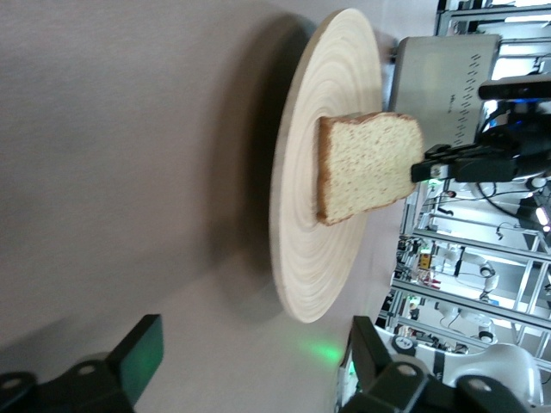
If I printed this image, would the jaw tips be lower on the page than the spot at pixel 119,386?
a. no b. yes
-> a. no
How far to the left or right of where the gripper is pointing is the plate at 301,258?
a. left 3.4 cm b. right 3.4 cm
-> b. right 3.4 cm
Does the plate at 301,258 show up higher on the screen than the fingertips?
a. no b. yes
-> b. yes
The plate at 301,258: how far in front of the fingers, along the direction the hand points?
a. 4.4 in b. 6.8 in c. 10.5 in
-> b. 6.8 in
